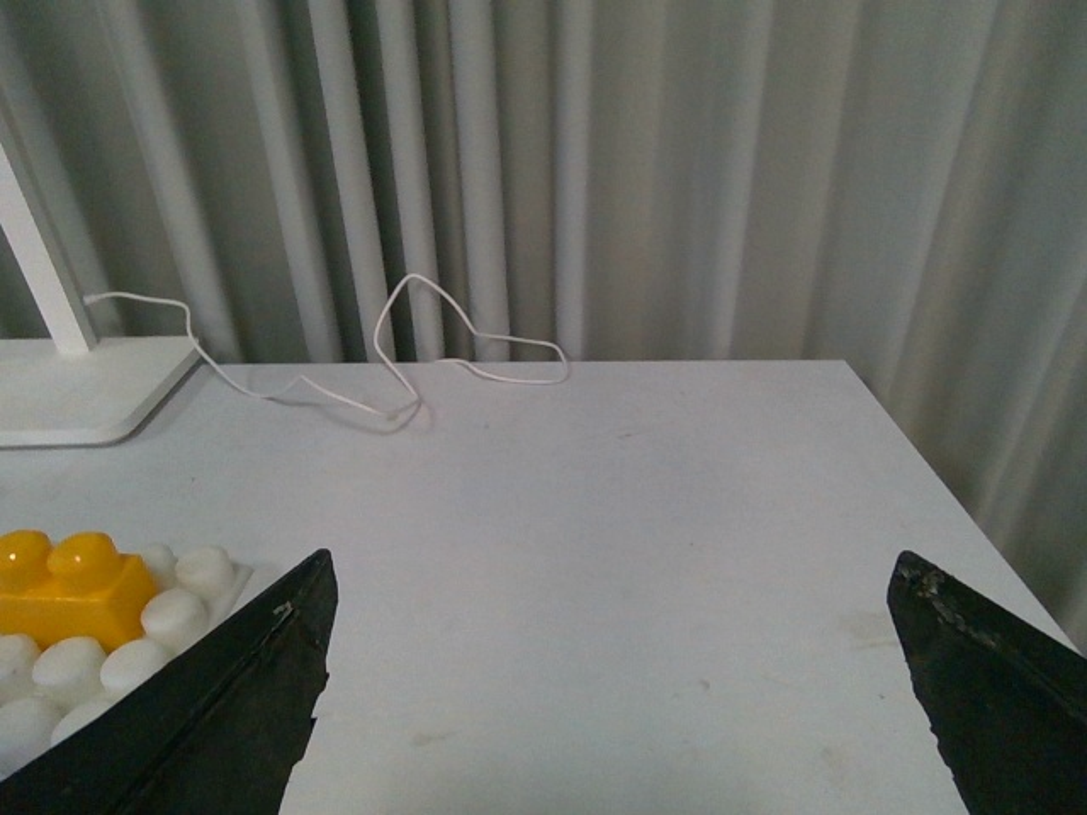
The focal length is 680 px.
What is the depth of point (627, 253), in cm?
59.7
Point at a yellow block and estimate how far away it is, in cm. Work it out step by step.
Position in the image: (65, 590)
Opposite edges: (76, 635), (78, 533)
Span in the image = √((78 − 76)² + (635 − 533)²) = 102 px
Real span ≈ 4.5 cm
Distance = focal length × real span / span in the image = 680 × 4.5 / 102 = 30.0 cm
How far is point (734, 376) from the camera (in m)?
0.575
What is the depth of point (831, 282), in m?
0.618
